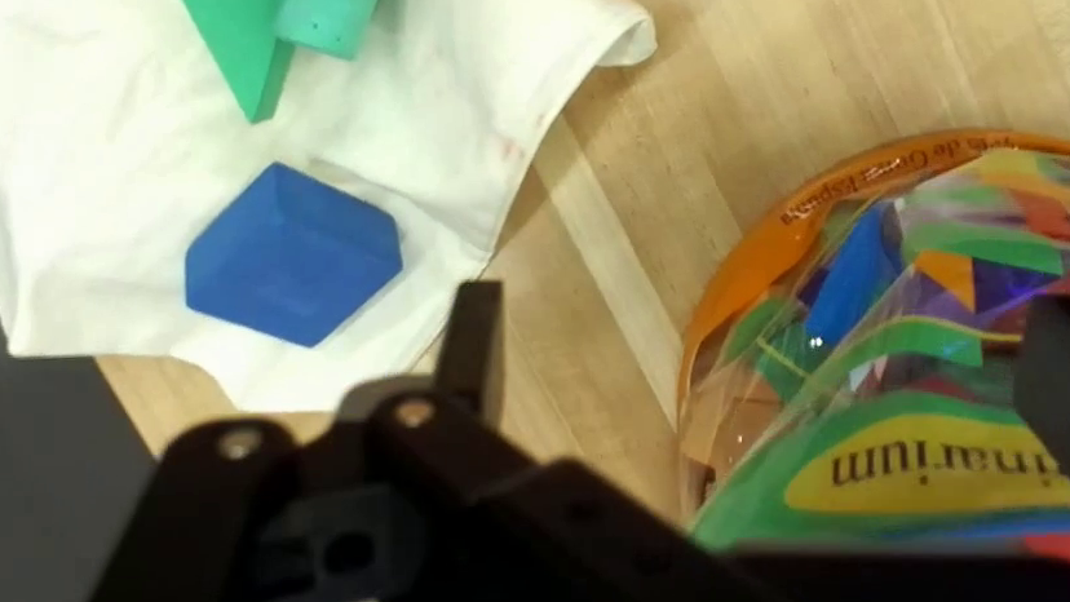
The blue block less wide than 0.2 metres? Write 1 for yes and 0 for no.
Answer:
1
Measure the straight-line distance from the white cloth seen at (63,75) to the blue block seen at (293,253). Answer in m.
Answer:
0.147 metres
